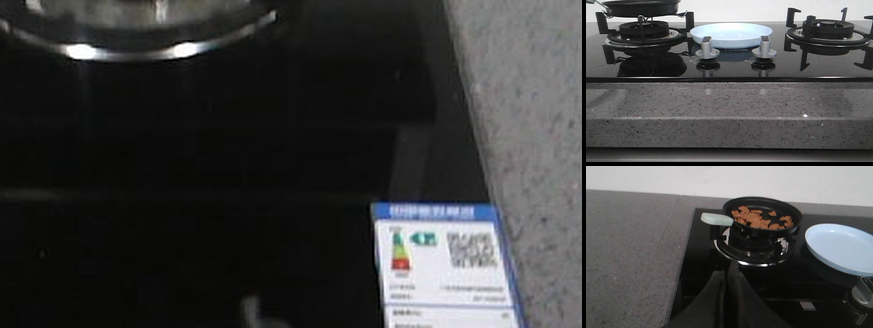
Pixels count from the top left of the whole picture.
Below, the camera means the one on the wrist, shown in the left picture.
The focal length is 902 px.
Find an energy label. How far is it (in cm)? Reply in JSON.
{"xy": [448, 282], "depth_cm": 31.2}
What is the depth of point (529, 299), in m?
0.32
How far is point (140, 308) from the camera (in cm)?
30.9
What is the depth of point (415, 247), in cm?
32.3
